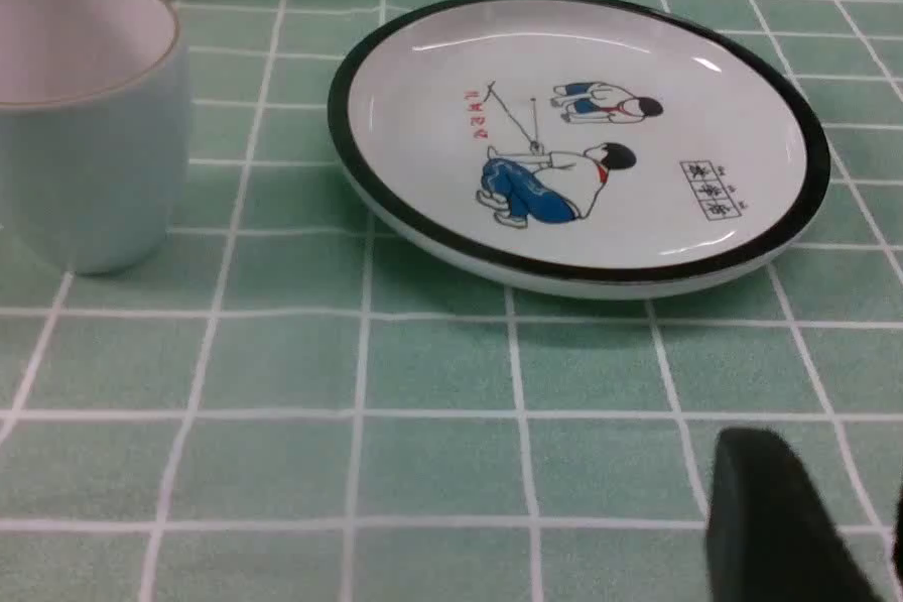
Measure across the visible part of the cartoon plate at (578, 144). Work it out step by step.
Physical span ≈ 18.7 cm
Edge pixels: (329, 115), (828, 177)
Apparent span = sqrt((828 - 329)^2 + (177 - 115)^2) = 503 px
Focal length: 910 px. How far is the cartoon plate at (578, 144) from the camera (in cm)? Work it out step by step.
Depth = focal length * physical span / apparent span = 910 * 18.7 / 503 = 33.8 cm
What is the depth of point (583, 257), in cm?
32.1
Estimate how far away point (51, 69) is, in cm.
29.8
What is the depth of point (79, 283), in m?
0.297
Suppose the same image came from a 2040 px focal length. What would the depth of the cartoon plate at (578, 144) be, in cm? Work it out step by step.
Depth = focal length * physical span / apparent span = 2040 * 18.7 / 503 = 75.8 cm
